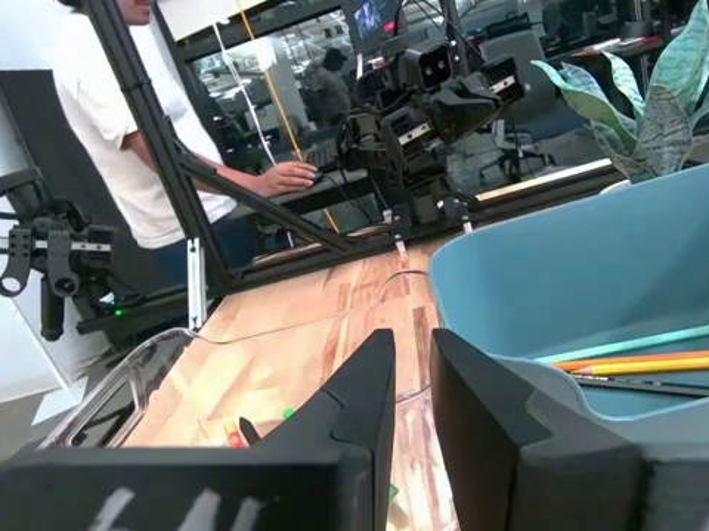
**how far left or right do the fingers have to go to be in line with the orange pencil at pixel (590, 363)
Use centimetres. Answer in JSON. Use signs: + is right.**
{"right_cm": 15.7}

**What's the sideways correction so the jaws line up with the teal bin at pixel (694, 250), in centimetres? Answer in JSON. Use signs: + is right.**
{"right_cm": 24.2}

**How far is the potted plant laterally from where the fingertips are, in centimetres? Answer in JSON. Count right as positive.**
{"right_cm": 24.0}

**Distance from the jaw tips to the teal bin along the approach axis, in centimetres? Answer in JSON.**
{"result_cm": 25.8}

